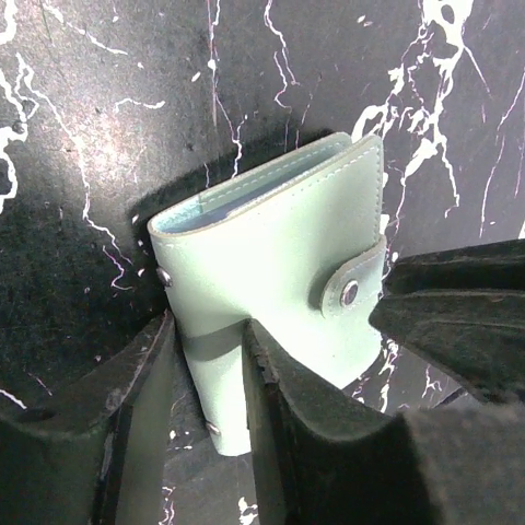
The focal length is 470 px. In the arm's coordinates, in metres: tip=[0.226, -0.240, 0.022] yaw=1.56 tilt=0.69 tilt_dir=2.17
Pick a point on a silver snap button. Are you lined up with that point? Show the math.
Silver snap button: pixel (351, 289)
Where the gripper would land if it went straight down: (204, 323)
Gap right in the picture ≈ 0.047 m
Gap up in the picture ≈ 0.005 m
Picture right, in the arm's axes = (cos(yaw), sin(yaw)) = (cos(1.56), sin(1.56)) = (0.011, 1.000)
Picture up, in the arm's axes = (-sin(yaw), cos(yaw)) = (-1.000, 0.011)
Move = gap right · picture right + gap up · picture up = 0.047 · (0.011, 1.000) + 0.005 · (-1.000, 0.011) = (-0.004, 0.047) m
Target = tip + move = (0.226, -0.240) + (-0.004, 0.047) = (0.222, -0.193) m
Length of the move = √((-0.004)² + 0.047²) = 0.047 m
Lined up (within 0.02 m)? 0.047 ≥ 0.02, so no
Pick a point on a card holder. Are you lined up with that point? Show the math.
Card holder: pixel (270, 245)
Where the gripper would land if it went straight down: (204, 323)
Gap right in the picture ≈ 0.015 m
Gap up in the picture ≈ 0.027 m
Picture right, in the arm's axes = (cos(yaw), sin(yaw)) = (cos(1.56), sin(1.56)) = (0.011, 1.000)
Picture up, in the arm's axes = (-sin(yaw), cos(yaw)) = (-1.000, 0.011)
Move = gap right · picture right + gap up · picture up = 0.015 · (0.011, 1.000) + 0.027 · (-1.000, 0.011) = (-0.027, 0.015) m
Target = tip + move = (0.226, -0.240) + (-0.027, 0.015) = (0.199, -0.225) m
Length of the move = √((-0.027)² + 0.015²) = 0.031 m
Lined up (within 0.02 m)? 0.031 ≥ 0.02, so no
